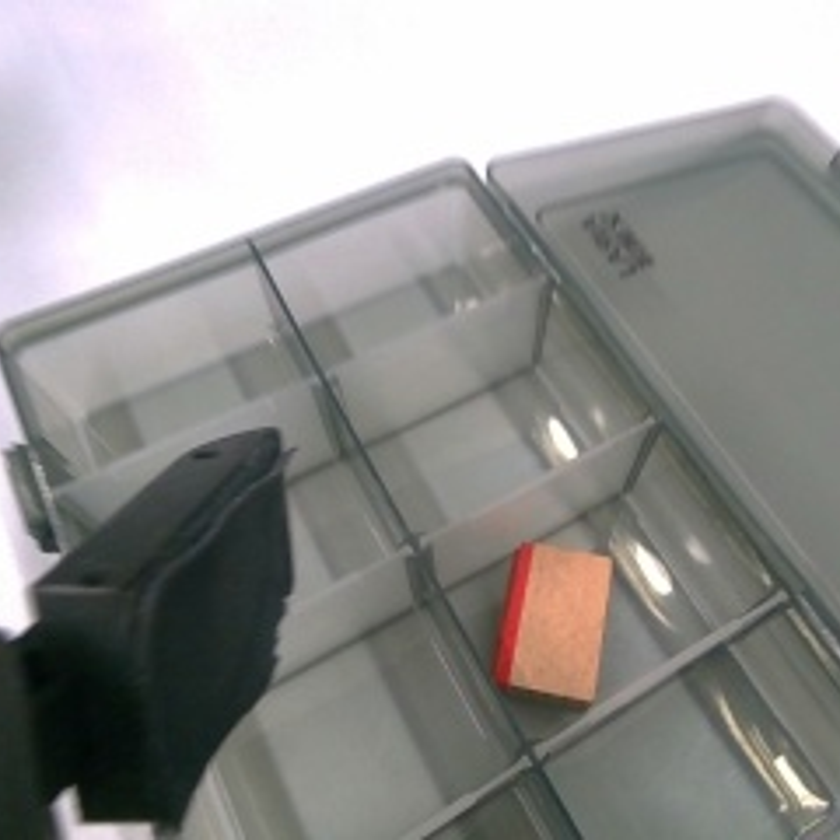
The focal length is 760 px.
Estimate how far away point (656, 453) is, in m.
0.215
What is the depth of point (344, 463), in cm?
21.3
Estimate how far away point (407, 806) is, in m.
0.174
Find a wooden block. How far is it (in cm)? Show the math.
Location: (551, 631)
Edge pixels: (541, 694), (568, 550)
Apparent size = √((568 − 541)² + (694 − 550)²) = 147 px
Real size ≈ 3.5 cm
Distance = focal length × real size ÷ apparent size = 760 × 3.5 ÷ 147 = 18.1 cm
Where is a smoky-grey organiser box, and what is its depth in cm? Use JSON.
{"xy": [603, 351], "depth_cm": 19.1}
